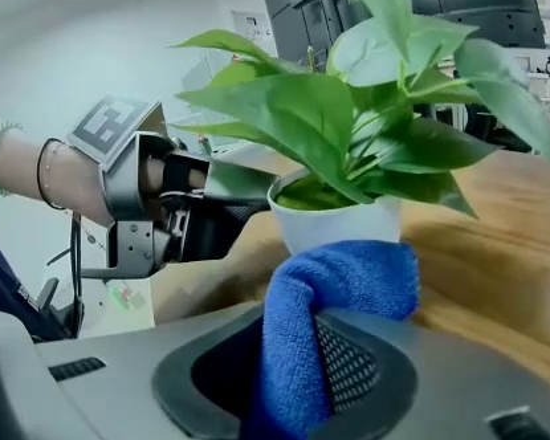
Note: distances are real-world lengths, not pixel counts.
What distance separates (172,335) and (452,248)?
0.22m

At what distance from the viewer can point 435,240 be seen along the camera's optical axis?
0.16 meters

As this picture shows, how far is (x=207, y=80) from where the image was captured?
1.40 m

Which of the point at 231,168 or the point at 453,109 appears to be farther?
the point at 453,109

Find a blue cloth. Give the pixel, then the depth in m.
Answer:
[338,280], 0.102 m

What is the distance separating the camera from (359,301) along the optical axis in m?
0.10

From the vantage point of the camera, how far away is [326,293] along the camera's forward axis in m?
0.10

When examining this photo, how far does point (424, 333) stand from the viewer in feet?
0.20

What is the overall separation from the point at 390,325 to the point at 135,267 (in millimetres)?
168

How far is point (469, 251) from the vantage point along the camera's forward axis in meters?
0.13

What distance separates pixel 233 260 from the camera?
233mm

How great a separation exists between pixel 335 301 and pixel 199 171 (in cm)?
13.3

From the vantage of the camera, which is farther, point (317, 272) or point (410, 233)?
point (410, 233)

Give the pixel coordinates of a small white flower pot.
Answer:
[338,228]

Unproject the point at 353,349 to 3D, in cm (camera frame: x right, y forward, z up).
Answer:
(2.8, 6.5, -4.9)

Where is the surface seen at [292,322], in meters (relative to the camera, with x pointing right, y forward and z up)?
(0.007, 0.087, -0.047)

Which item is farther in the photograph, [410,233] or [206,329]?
[410,233]

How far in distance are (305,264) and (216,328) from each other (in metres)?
0.05

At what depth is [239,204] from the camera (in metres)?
0.16
